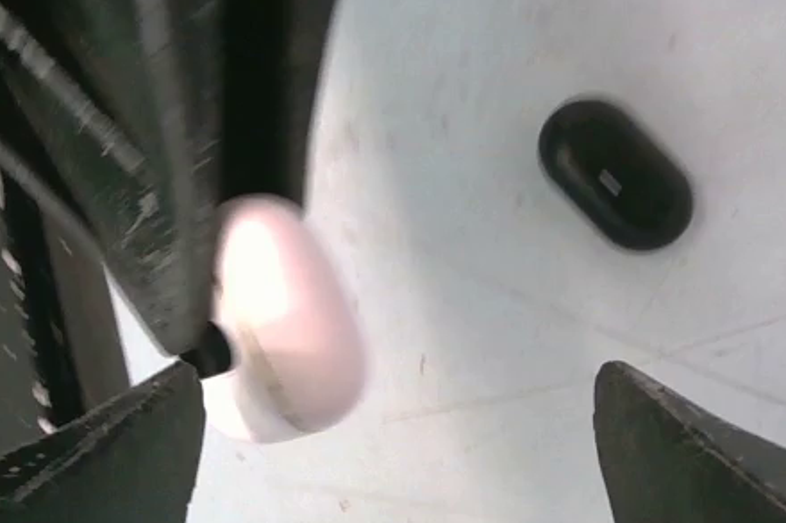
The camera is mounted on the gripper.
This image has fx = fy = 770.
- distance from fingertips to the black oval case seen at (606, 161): 16.8 cm
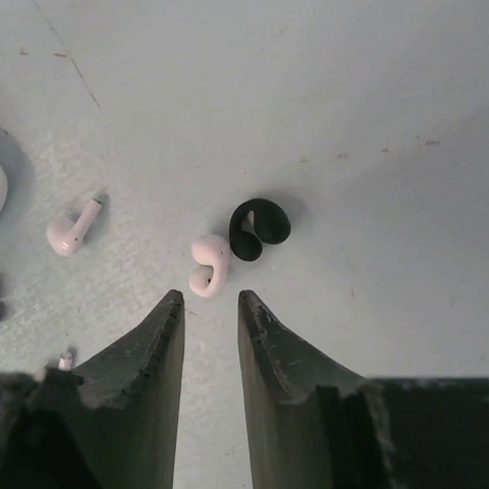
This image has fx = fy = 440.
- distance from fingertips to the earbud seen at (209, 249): 3.6 cm
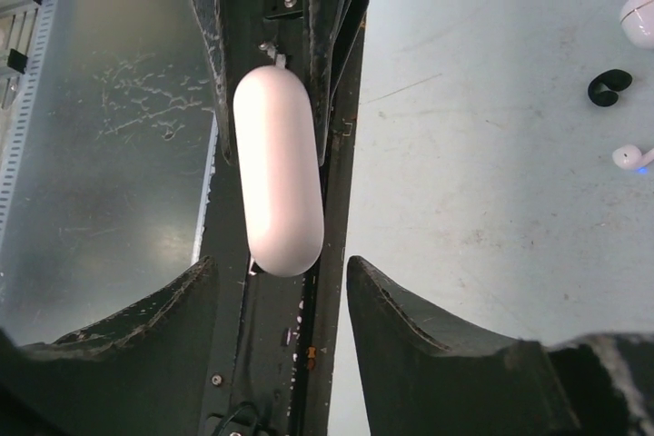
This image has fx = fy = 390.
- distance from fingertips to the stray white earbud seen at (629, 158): 27.9 cm
